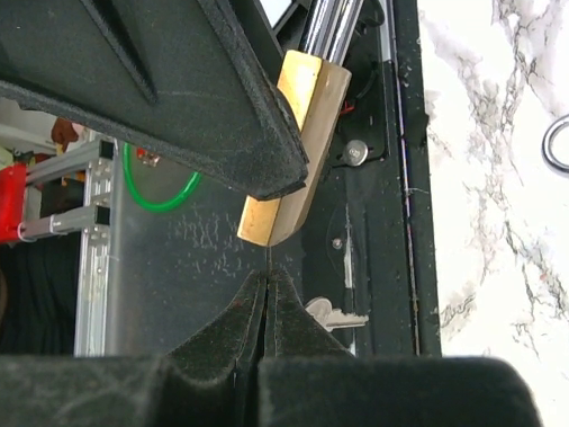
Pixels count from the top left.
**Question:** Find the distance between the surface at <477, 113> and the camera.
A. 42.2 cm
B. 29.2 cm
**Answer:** A

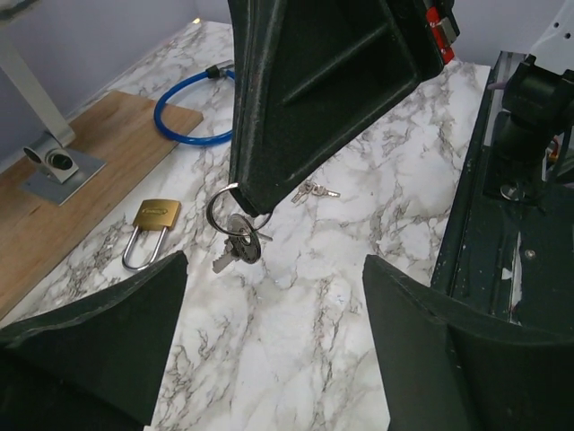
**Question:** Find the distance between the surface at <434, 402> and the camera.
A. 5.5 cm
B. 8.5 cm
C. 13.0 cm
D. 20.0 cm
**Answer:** B

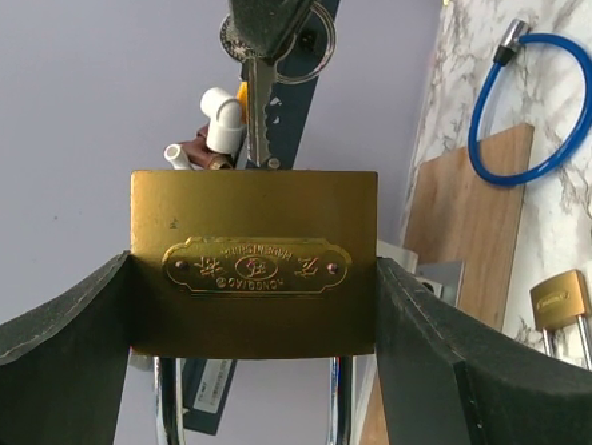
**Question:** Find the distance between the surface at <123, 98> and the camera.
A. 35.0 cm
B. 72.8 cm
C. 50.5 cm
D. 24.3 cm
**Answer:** B

